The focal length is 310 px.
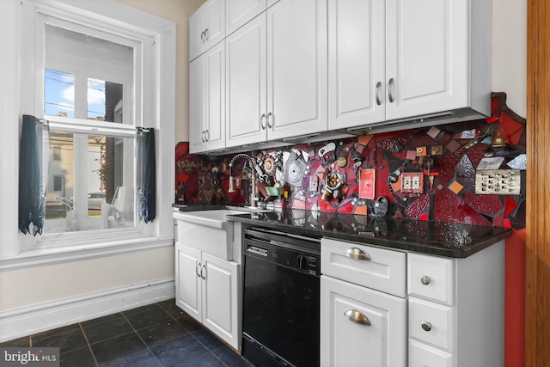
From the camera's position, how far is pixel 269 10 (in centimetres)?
206

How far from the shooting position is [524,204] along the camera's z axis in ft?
4.41

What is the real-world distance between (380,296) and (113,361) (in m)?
1.70

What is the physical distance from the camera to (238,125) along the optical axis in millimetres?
2381

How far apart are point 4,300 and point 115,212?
0.95 metres

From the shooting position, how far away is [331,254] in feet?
4.48

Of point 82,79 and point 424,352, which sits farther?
point 82,79

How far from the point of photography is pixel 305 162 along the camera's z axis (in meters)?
2.34

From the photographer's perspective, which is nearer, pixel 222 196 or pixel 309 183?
pixel 309 183

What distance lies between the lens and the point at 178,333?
7.31ft

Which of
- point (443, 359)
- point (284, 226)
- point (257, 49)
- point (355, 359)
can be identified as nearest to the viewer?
point (443, 359)

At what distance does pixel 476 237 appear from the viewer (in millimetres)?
1178

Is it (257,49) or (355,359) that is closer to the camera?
(355,359)

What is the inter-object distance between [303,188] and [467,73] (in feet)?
4.43

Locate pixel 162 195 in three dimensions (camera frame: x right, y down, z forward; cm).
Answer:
(-106, 11, 289)

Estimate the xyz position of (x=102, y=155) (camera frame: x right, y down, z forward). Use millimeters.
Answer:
(-1513, -249, 2691)

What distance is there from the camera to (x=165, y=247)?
2932 millimetres

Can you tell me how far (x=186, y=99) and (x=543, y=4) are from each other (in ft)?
8.79

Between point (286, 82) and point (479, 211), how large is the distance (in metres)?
1.30

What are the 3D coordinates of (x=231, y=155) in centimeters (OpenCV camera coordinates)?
(-45, -28, 316)

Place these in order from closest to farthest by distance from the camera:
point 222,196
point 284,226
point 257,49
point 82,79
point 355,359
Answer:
1. point 355,359
2. point 284,226
3. point 257,49
4. point 82,79
5. point 222,196

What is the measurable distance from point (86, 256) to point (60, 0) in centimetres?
202

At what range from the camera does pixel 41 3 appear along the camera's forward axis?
91.7 inches
